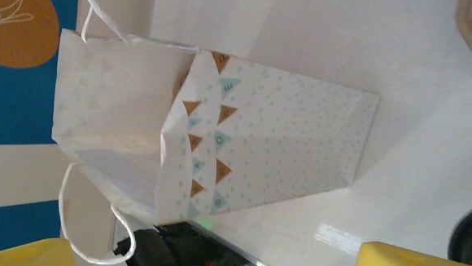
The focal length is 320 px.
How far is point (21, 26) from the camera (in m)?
0.573
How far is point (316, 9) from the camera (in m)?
0.407
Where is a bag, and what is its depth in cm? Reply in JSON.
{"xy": [250, 134], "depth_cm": 23.5}
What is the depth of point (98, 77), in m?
0.347
